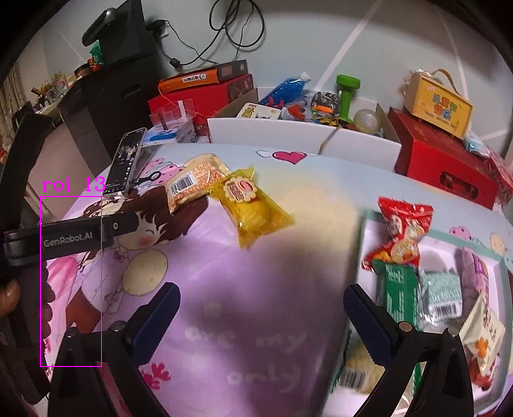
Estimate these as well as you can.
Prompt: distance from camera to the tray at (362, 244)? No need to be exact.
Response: 7 inches

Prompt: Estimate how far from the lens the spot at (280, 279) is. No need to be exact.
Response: 8 inches

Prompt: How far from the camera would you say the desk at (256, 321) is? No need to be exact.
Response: 7 inches

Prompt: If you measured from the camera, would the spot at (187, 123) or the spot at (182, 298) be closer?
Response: The spot at (182, 298)

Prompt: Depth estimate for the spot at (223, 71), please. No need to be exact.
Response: 16 inches

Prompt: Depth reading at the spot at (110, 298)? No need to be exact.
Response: 7 inches

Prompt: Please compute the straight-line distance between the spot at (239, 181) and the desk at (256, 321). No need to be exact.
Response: 6 inches

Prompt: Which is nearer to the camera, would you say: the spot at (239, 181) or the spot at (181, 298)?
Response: The spot at (181, 298)

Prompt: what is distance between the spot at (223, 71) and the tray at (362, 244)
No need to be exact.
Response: 21 inches

